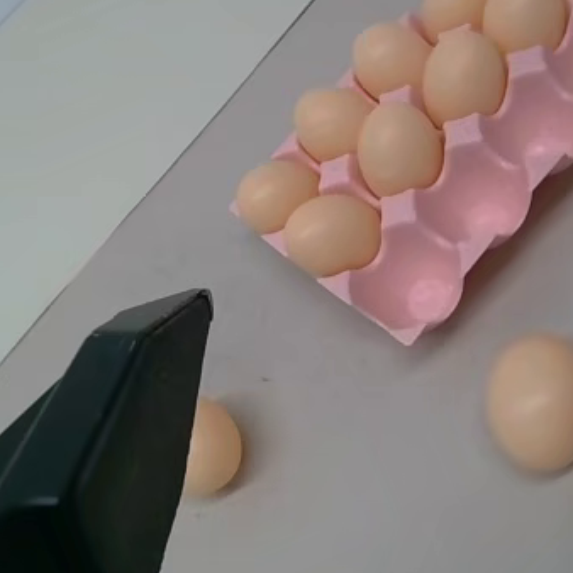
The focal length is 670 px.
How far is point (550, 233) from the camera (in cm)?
28.9
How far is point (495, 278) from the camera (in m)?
0.289
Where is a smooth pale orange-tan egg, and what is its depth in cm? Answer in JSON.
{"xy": [526, 2], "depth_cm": 30.3}
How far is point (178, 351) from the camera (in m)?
0.086
